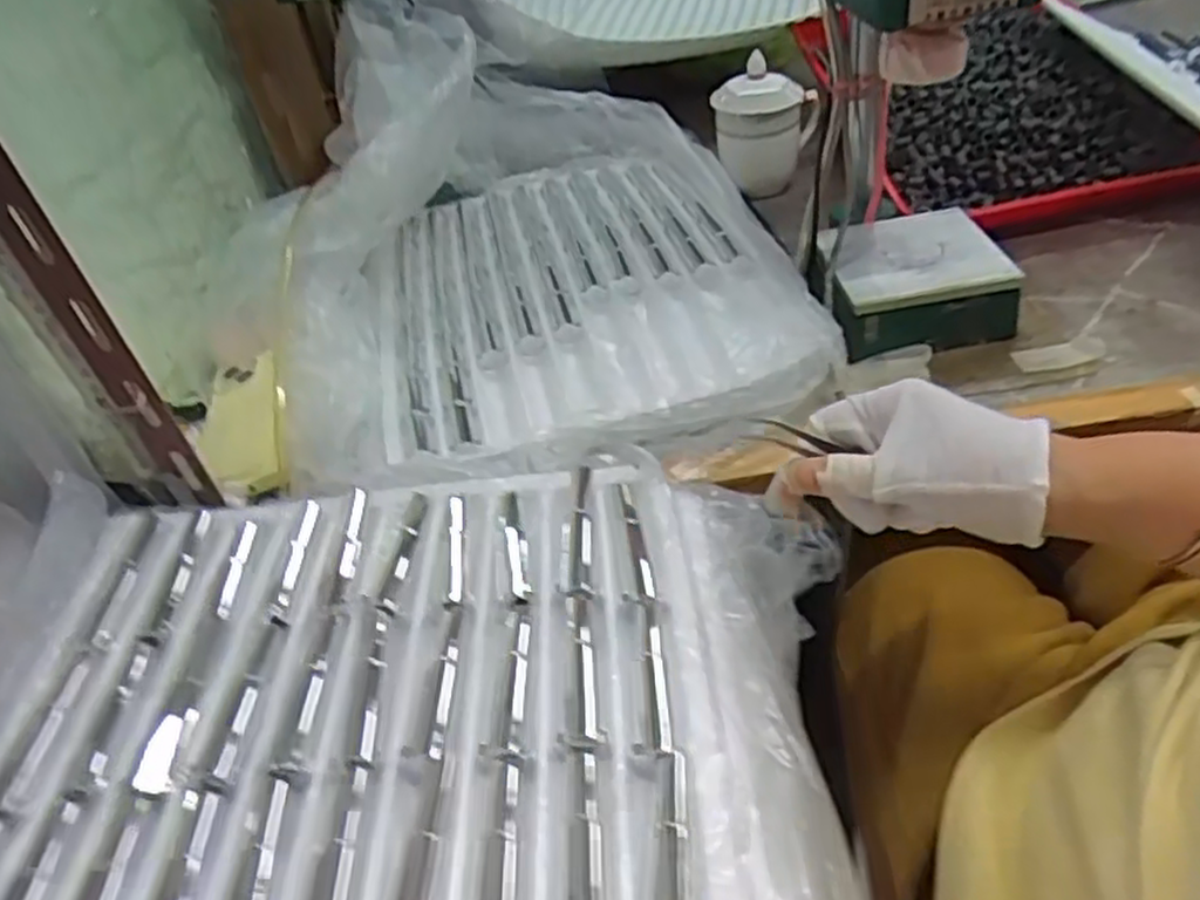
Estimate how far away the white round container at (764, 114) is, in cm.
85.4
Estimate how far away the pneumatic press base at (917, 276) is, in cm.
66.0
